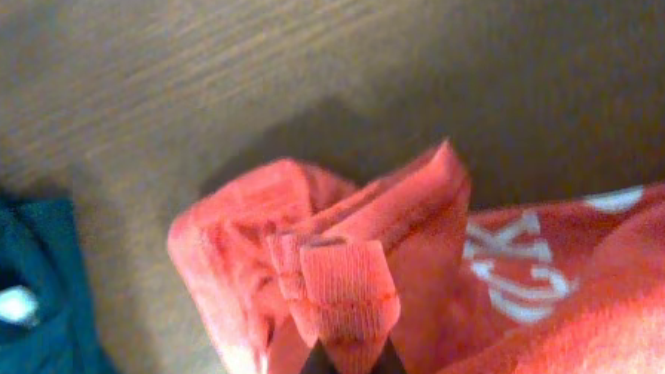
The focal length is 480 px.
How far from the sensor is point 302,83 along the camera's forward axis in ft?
0.831

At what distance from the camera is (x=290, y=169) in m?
0.248

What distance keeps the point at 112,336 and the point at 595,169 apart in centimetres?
28.5

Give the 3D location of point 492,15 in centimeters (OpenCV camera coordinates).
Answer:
(7.6, -8.1, 22.3)

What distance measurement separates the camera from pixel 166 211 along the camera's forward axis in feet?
0.925

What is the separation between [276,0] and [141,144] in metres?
0.113

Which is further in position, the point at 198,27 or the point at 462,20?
the point at 198,27

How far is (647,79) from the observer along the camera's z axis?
20.6 centimetres

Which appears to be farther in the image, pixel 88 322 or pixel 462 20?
pixel 88 322

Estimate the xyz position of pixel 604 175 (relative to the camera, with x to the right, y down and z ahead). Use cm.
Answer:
(12.5, -0.5, 21.4)

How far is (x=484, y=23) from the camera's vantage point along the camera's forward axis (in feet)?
0.737

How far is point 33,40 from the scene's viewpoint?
0.989 feet

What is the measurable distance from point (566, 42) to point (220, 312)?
21.8 centimetres

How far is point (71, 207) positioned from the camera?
295mm

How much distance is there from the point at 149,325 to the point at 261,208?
10.9 cm

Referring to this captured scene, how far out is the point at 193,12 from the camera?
269mm

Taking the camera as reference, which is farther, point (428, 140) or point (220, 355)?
point (220, 355)

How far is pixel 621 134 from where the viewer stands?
21.1 centimetres

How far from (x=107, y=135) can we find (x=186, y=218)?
0.076 metres

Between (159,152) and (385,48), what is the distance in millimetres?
141

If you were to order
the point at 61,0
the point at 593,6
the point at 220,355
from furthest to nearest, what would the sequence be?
the point at 61,0
the point at 220,355
the point at 593,6

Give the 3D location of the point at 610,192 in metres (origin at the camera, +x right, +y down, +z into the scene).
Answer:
(0.128, 0.002, 0.214)

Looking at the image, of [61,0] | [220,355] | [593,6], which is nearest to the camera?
[593,6]
